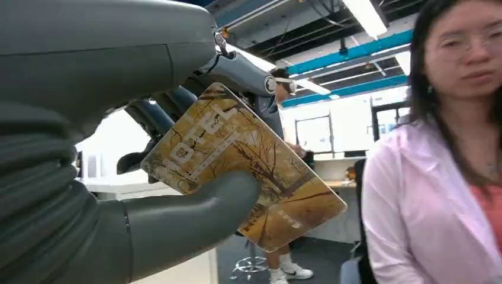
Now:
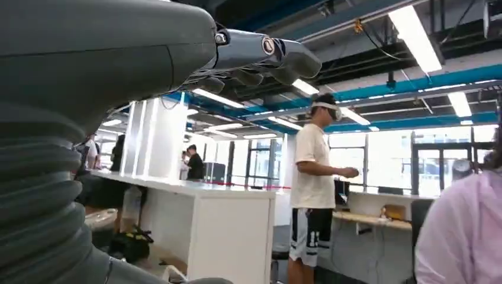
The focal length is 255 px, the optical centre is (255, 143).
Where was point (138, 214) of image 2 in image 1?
hidden
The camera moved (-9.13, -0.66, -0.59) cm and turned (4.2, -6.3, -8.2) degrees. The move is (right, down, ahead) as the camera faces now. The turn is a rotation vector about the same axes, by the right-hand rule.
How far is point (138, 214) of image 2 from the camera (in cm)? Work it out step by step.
Same point in image 1: hidden, so can't triangulate
Depth: about 94.6 cm
